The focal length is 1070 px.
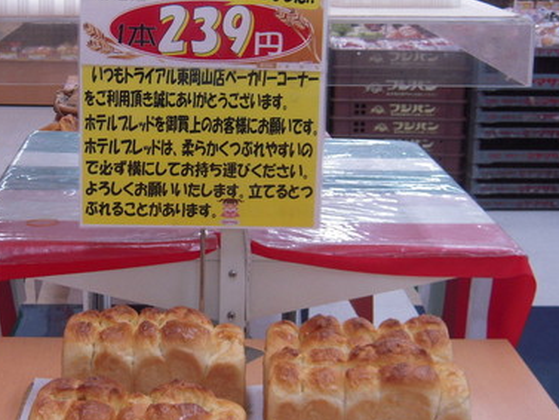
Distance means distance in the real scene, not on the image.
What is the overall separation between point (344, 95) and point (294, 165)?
13.0 feet

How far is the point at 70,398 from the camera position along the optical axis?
1.60 meters

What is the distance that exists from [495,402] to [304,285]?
482 millimetres

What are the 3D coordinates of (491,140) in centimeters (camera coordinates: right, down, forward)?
(121, -40, 616)

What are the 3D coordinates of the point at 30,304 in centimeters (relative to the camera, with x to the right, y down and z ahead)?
(-67, 26, 286)

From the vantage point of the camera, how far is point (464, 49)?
2152 mm

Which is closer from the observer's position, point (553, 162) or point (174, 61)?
point (174, 61)

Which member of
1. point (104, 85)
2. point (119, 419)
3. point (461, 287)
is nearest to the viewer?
point (119, 419)

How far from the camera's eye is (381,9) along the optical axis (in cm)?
225

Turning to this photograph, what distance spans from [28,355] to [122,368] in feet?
1.00

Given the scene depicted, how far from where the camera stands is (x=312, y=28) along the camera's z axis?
185 centimetres

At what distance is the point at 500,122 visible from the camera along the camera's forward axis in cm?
600

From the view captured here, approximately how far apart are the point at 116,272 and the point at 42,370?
0.29 metres

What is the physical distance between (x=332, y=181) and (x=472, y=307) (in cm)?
49

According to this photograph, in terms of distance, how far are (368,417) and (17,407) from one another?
2.03ft

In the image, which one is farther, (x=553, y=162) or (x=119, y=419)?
(x=553, y=162)

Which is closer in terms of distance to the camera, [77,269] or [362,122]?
[77,269]

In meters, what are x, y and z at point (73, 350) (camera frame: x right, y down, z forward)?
(-0.35, 0.24, 1.79)

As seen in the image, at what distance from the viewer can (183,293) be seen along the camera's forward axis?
2209 mm

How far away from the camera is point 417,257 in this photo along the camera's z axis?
7.17 feet

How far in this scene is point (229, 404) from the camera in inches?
64.0

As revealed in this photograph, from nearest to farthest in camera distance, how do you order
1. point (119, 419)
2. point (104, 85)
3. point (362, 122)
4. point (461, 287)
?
point (119, 419) < point (104, 85) < point (461, 287) < point (362, 122)

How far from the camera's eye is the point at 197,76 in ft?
6.06
